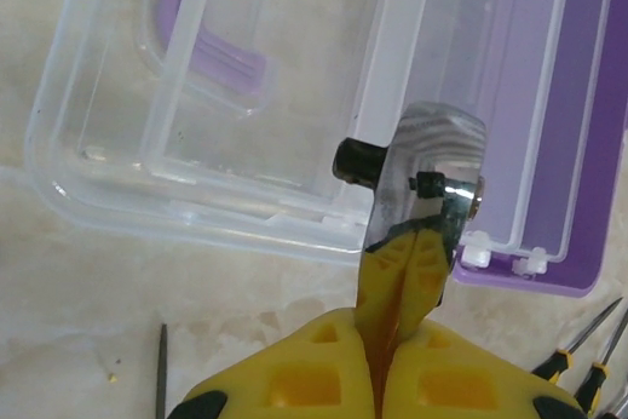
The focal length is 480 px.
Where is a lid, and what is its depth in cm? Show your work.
Position in the image: (254, 21)
Endpoints: (46, 68), (595, 68)
Size in pixels = 595 - 46 = 549 px
Real size ≈ 25.3 cm
Distance from the camera = focal length * real size / size in pixels = 480 * 25.3 / 549 = 22.1 cm
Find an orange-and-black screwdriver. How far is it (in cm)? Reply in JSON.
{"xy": [558, 365], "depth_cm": 40.2}
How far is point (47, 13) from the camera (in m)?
0.189
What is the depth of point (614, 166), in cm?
31.9
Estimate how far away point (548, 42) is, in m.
0.187
